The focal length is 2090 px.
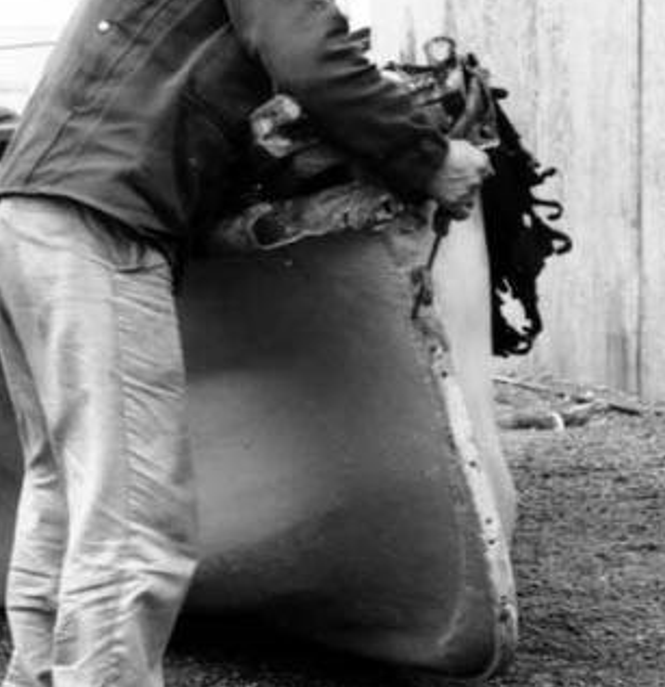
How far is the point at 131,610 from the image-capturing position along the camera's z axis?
3801mm

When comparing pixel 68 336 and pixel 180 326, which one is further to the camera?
pixel 180 326

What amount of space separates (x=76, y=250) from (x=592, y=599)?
2.56m

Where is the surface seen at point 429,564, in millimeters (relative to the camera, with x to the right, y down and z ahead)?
(208, 472, 4488)

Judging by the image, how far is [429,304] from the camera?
436 centimetres

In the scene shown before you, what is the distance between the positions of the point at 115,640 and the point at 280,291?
100 centimetres

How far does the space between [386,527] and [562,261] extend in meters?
6.22

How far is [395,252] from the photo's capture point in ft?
14.2

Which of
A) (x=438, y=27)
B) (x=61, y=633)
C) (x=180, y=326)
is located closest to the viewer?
(x=61, y=633)

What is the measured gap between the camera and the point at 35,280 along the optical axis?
3.92m

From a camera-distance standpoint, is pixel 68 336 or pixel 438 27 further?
pixel 438 27

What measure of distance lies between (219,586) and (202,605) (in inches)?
4.8

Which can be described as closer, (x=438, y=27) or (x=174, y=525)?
(x=174, y=525)

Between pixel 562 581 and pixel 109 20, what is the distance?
110 inches

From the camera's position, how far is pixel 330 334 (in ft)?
14.7

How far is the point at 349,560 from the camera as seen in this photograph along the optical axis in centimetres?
465

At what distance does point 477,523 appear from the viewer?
173 inches

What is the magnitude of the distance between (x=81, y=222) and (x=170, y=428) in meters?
0.42

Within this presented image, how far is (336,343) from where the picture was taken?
4.49 metres

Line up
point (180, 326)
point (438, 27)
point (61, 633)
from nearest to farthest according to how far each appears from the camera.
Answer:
point (61, 633) → point (180, 326) → point (438, 27)

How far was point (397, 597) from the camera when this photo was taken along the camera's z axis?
460 cm

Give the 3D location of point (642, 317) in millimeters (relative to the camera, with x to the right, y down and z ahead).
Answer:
(1467, -123, 10022)

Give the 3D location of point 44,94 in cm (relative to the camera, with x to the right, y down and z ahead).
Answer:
(-56, -48, 405)
